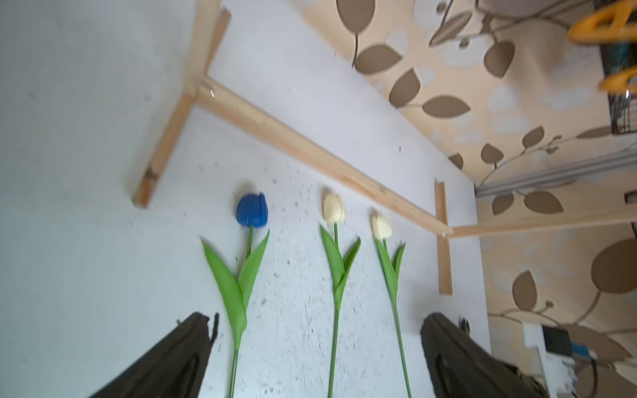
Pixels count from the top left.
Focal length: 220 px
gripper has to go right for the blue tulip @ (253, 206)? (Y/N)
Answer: N
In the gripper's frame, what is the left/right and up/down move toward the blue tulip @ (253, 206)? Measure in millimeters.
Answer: 78 to the left, 41 down
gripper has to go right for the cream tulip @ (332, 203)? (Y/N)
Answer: Y
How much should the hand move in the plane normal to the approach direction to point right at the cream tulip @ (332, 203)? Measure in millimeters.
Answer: 23 to the right, 75 down
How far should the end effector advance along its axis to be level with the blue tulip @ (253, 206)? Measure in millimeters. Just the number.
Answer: 172
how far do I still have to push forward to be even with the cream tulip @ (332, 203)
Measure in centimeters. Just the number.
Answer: 24.3
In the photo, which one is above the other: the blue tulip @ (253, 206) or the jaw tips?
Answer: the blue tulip @ (253, 206)
